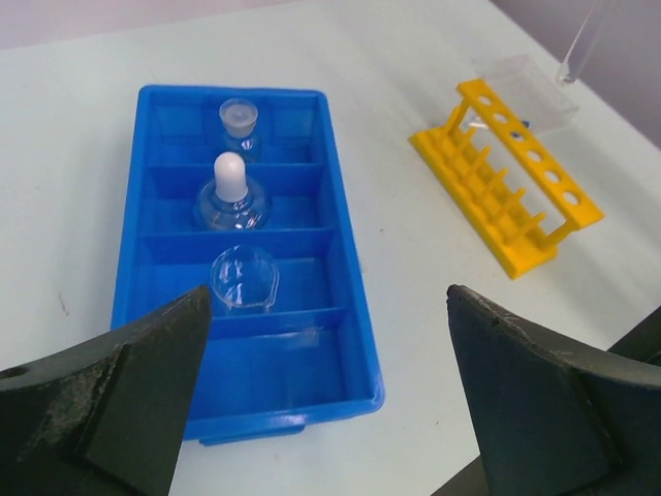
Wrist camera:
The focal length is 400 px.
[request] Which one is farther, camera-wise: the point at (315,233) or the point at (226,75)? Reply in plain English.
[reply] Looks like the point at (226,75).
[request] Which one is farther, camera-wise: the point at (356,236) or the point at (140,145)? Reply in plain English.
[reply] Looks like the point at (356,236).
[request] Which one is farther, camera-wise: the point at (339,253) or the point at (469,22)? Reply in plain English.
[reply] Looks like the point at (469,22).
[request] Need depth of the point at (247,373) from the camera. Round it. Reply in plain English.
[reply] Roughly 37 centimeters.
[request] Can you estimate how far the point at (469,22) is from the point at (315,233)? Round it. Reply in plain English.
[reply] 61 centimeters
